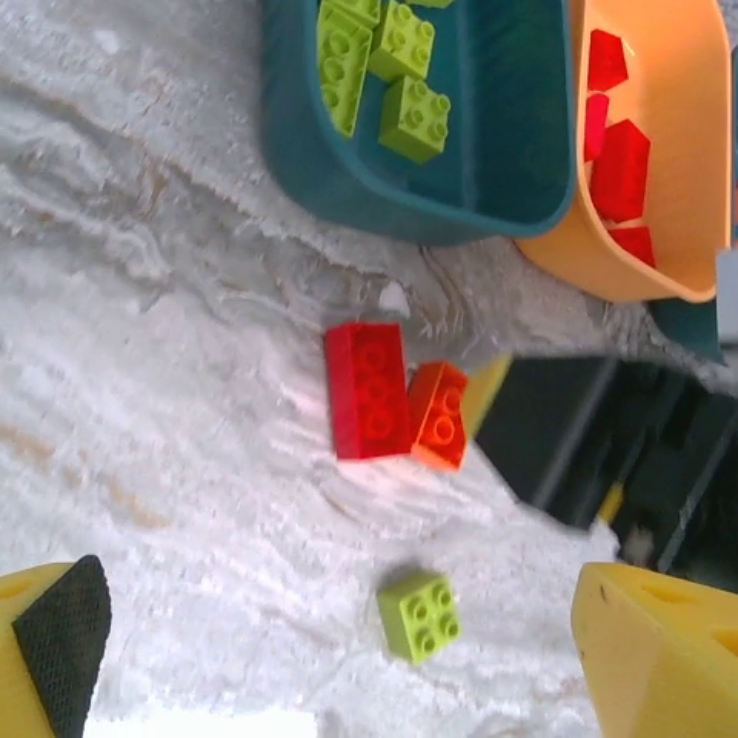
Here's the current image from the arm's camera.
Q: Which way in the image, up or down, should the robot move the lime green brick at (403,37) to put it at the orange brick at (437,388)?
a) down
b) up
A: a) down
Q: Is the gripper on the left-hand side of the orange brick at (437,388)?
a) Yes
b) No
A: a) Yes
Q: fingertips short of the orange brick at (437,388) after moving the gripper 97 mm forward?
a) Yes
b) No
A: a) Yes
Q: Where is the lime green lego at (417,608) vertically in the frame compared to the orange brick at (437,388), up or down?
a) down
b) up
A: a) down
